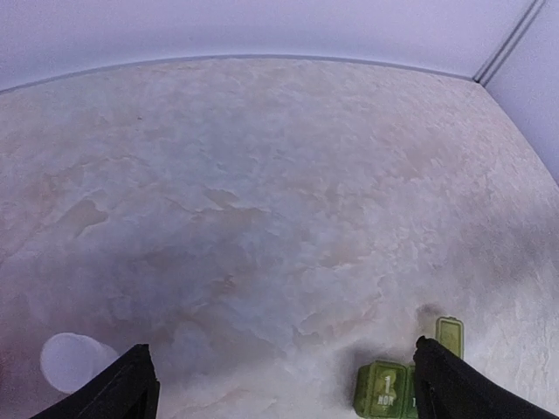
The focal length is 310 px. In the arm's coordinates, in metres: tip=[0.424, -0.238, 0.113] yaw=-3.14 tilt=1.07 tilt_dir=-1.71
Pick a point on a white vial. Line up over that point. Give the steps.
White vial: at (71, 361)
Going straight down, the gripper lands at: (244, 377)
Offset right in the image ~ -0.089 m
Offset up in the image ~ -0.008 m (measured in the arm's xy plane; from this camera angle, the point appears above the landing spot)
Image right, in the arm's axes = (cos(yaw), sin(yaw)) = (cos(-3.14), sin(-3.14)) = (-1.000, -0.002)
Image up, in the arm's axes = (-sin(yaw), cos(yaw)) = (0.002, -1.000)
Move = offset right * image right + offset up * image up = -0.089 * (-1.000, -0.002) + (-0.008) * (0.002, -1.000) = (0.089, 0.008) m
New position = tip + move = (0.424, -0.238) + (0.089, 0.008) = (0.513, -0.230) m
Length of the move = sqrt(0.089**2 + 0.008**2) = 0.089 m
Lined up already (within 0.02 m)? 0.089 >= 0.02, so no
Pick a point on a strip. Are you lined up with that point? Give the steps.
Strip: at (383, 389)
Going straight down, the gripper lands at: (244, 377)
Offset right in the image ~ 0.087 m
Offset up in the image ~ -0.013 m
Image right, in the arm's axes = (cos(yaw), sin(yaw)) = (cos(-3.14), sin(-3.14)) = (-1.000, -0.002)
Image up, in the arm's axes = (-sin(yaw), cos(yaw)) = (0.002, -1.000)
Move = offset right * image right + offset up * image up = 0.087 * (-1.000, -0.002) + (-0.013) * (0.002, -1.000) = (-0.087, 0.013) m
New position = tip + move = (0.424, -0.238) + (-0.087, 0.013) = (0.337, -0.225) m
Length of the move = sqrt((-0.087)**2 + 0.013**2) = 0.088 m
Lined up (within 0.02 m)? 0.088 >= 0.02, so no
